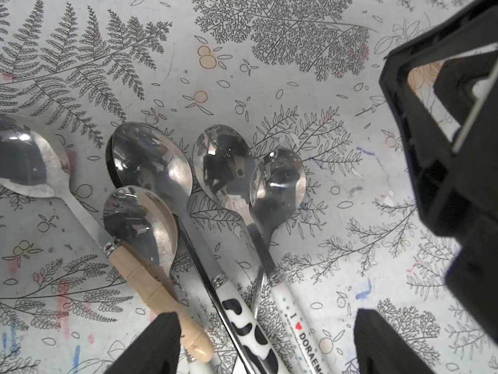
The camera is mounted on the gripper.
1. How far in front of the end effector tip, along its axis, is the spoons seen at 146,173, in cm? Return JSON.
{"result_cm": 7.2}
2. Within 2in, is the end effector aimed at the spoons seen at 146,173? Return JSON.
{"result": false}
